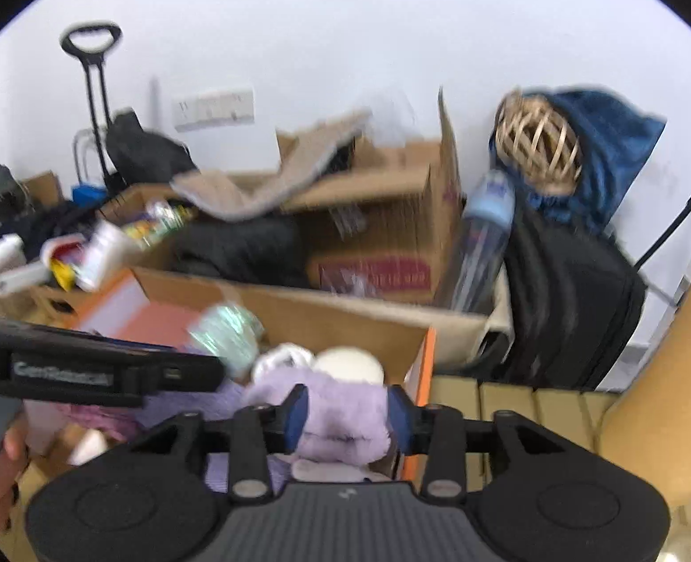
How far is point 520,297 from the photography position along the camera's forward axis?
31.3 centimetres

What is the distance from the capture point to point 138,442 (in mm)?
64

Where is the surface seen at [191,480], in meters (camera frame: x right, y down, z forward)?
(-0.031, 0.038, 0.051)

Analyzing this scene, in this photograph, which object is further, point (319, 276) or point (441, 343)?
point (319, 276)

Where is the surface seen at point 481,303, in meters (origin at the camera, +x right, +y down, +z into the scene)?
(0.156, 0.023, 0.355)

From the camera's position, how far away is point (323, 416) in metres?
0.188

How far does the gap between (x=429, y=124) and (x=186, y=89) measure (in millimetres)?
638

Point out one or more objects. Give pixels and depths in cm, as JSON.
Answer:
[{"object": "orange box", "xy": [421, 362], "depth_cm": 22.0}, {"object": "purple towel", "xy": [343, 415], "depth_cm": 18.8}]

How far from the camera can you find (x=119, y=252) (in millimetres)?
316

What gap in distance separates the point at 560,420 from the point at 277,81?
83.3cm

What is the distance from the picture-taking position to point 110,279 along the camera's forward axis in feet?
0.996

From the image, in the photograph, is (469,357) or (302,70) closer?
(469,357)

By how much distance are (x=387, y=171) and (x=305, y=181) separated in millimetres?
102

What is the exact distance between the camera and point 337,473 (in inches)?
6.50

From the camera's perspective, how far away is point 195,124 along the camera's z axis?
2.515ft

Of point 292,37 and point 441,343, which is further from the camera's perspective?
point 292,37

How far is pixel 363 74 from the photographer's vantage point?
2.094ft

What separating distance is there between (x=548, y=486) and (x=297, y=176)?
1.367ft
